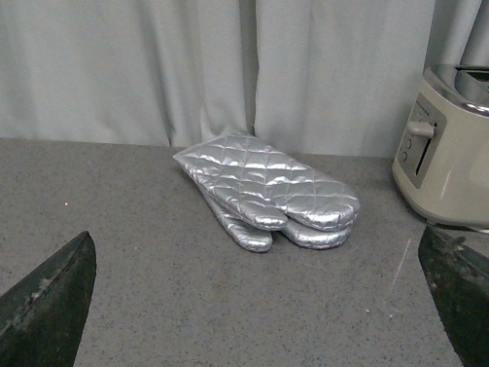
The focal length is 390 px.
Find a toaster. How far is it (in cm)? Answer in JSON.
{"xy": [460, 165], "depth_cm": 47.7}
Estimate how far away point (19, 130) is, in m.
0.722
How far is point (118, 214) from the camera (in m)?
0.546
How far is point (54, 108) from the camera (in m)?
0.692
